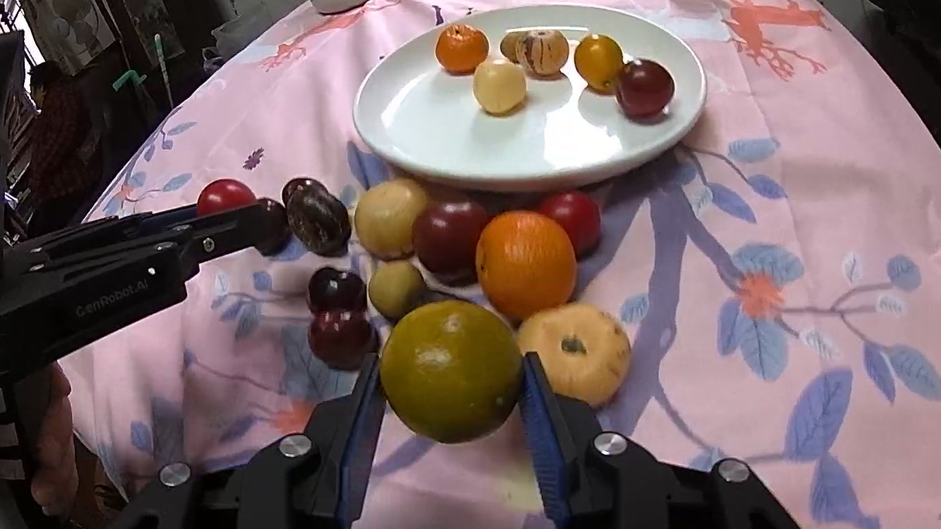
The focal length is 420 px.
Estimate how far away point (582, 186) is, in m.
0.232
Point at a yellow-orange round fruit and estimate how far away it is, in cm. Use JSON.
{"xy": [527, 266], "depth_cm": 16.6}
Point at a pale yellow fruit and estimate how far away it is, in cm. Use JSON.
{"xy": [500, 80], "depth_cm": 26.6}
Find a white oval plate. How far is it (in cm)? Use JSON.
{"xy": [416, 114], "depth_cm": 30.9}
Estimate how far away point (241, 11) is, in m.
1.379
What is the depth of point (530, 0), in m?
0.449
